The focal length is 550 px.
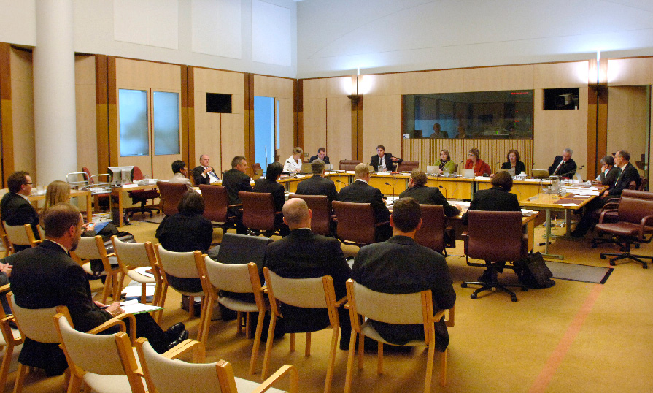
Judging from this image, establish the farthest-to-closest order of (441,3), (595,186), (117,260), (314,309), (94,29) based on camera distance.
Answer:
(441,3), (94,29), (595,186), (117,260), (314,309)

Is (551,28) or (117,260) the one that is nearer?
(117,260)

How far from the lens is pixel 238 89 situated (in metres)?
13.3

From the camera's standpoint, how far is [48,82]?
380 inches

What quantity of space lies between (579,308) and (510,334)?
3.45 ft

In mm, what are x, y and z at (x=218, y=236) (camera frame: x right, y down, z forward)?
(-1724, 635, 8758)

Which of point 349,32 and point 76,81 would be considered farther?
point 349,32

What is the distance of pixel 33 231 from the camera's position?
227 inches

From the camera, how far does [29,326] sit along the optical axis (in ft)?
9.84

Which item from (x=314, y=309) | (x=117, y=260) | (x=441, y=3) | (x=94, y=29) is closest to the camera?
(x=314, y=309)

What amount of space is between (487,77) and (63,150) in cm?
890

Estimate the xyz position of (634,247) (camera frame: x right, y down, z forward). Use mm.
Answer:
(4245, 709, 7562)

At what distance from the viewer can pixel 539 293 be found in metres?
5.58

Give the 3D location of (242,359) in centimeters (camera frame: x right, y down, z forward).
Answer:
(-61, 118, 396)

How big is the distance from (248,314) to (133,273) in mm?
1157

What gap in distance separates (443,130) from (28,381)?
10920mm

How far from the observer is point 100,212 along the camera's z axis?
10.7 m

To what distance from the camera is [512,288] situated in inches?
227

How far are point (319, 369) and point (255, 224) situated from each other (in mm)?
3569

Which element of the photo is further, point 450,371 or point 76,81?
point 76,81

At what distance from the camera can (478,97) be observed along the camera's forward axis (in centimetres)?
1250

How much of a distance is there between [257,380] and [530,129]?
9.94 metres

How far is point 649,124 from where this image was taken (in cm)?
1060
